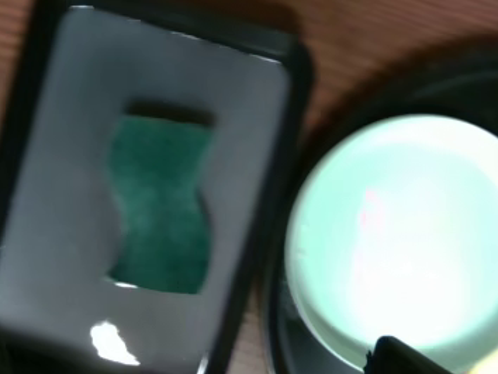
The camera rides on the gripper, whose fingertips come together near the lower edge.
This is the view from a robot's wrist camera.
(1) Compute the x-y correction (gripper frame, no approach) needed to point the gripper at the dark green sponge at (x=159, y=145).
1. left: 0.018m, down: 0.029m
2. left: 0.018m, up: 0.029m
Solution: 1
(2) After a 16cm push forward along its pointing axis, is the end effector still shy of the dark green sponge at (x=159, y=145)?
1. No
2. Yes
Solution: 2
